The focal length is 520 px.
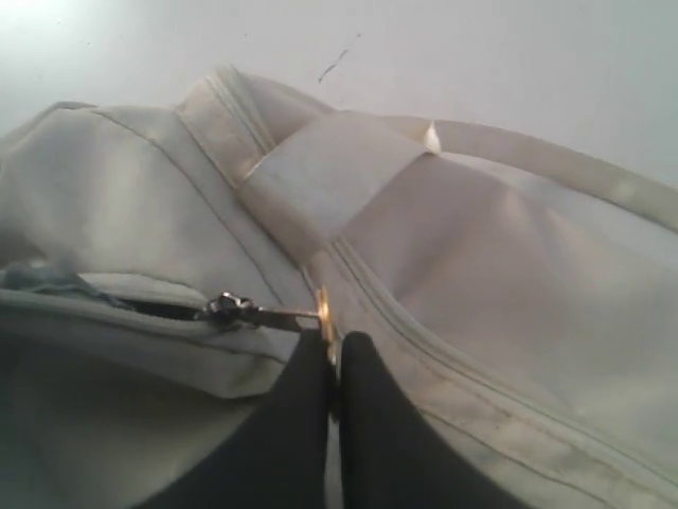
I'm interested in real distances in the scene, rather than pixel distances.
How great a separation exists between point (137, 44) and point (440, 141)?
24.2 centimetres

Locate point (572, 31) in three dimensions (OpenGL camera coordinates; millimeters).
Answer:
(140, 119, -314)

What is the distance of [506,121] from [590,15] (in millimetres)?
82

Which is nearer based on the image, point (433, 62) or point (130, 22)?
point (433, 62)

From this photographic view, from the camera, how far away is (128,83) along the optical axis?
0.384 m

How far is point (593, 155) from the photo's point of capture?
0.949 feet

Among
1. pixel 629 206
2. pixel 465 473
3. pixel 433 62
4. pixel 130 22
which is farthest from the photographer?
pixel 130 22

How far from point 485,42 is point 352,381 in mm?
287

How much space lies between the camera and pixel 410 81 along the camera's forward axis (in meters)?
0.330

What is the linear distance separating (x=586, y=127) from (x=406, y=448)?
27.1 cm

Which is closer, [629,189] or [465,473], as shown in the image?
[465,473]

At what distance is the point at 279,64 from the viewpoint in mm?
358

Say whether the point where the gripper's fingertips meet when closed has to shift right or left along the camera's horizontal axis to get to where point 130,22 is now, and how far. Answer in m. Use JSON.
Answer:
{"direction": "left", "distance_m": 0.157}

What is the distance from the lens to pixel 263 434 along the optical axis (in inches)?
2.97

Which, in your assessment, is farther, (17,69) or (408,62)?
(17,69)

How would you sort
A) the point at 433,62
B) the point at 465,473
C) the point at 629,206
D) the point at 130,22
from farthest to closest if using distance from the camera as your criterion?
the point at 130,22
the point at 433,62
the point at 629,206
the point at 465,473

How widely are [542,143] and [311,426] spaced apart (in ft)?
0.846

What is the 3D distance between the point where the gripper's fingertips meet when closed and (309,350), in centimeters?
1.9

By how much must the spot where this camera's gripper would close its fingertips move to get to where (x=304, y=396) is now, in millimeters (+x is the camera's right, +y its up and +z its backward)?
(-5, 5, 33)

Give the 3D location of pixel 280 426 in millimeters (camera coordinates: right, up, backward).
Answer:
(-8, -29, -78)

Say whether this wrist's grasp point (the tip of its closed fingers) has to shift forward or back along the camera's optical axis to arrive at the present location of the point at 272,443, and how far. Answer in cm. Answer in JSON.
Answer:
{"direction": "back", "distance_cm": 4.7}

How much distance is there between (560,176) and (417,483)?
10.06 inches

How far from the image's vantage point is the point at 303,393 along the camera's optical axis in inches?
3.45

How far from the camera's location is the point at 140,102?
37.7 cm

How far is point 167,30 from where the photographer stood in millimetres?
390

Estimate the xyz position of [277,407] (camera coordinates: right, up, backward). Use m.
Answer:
(-0.010, -0.028, -0.083)

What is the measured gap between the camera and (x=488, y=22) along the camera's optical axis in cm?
32.9
